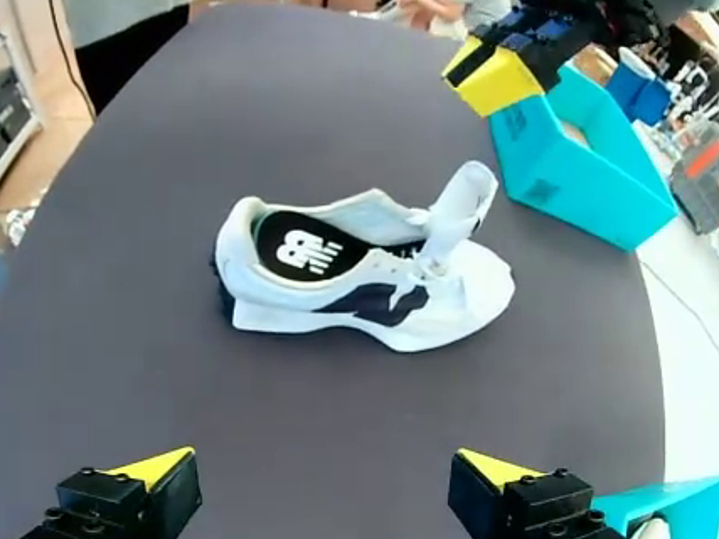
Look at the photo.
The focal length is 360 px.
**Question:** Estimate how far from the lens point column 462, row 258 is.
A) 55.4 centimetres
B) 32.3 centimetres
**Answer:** B

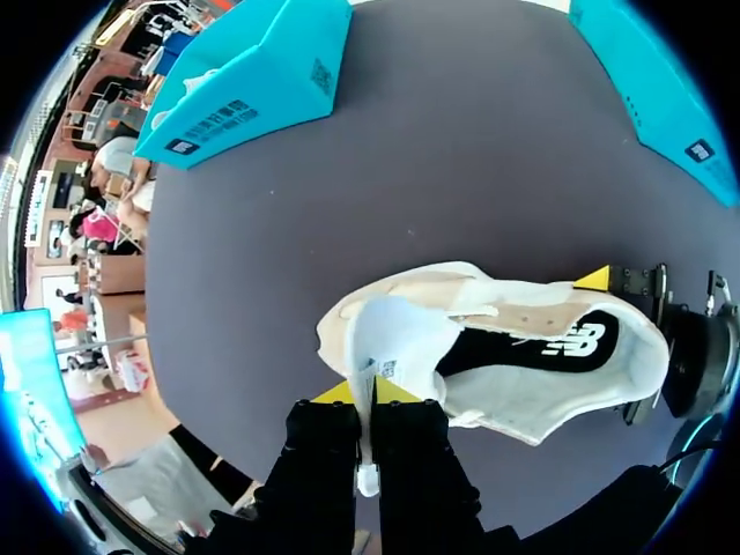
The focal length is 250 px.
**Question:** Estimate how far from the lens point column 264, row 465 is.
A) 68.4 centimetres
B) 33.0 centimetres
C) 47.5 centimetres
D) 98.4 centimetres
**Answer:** B

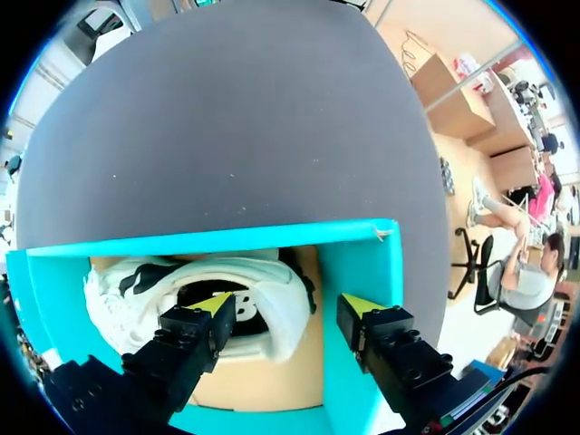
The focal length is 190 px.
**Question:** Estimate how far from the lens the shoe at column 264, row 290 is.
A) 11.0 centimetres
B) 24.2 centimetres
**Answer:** A

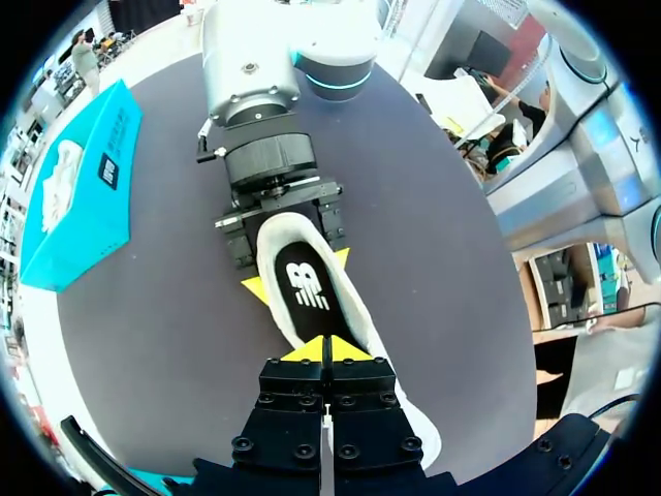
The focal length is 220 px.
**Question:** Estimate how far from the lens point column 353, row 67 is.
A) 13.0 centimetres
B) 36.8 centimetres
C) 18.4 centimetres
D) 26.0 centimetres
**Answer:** C

